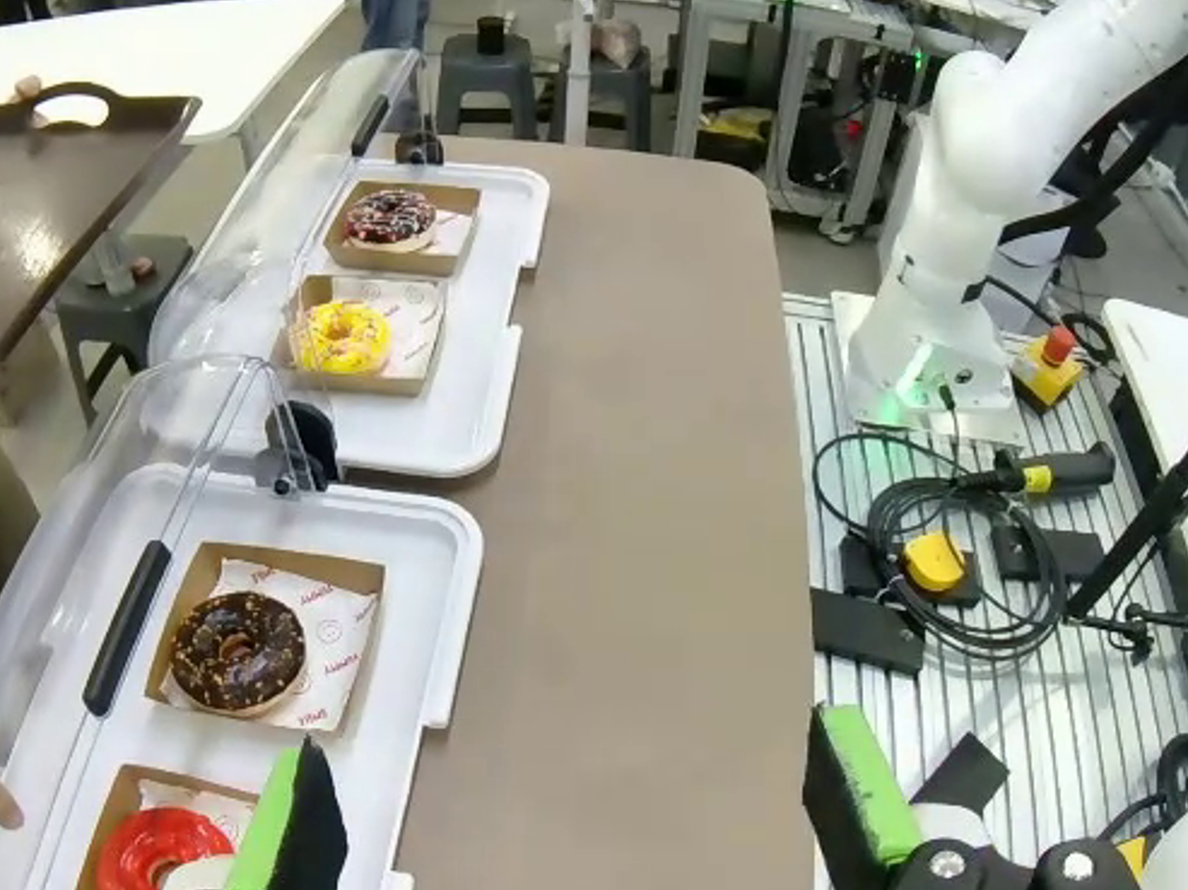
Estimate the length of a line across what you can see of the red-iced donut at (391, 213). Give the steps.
Physical size: about 9.3 cm
Edge pixels: (345, 217), (434, 217)
Size in the image = 434 - 345 = 89 px
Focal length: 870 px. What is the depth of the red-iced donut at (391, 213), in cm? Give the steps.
Distance from the camera = focal length * physical size / size in the image = 870 * 9.3 / 89 = 90.9 cm
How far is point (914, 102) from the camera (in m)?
1.991
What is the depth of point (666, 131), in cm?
255.6
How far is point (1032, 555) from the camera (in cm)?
80.8
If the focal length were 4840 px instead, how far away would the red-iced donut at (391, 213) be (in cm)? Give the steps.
Distance from the camera = focal length * physical size / size in the image = 4840 * 9.3 / 89 = 505.8 cm
